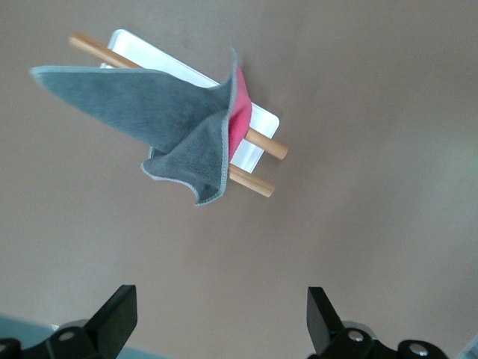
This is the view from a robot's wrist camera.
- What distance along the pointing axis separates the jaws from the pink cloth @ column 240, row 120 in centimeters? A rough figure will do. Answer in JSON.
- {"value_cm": 13}
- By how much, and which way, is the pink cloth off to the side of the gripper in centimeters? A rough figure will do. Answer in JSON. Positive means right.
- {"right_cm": 1}
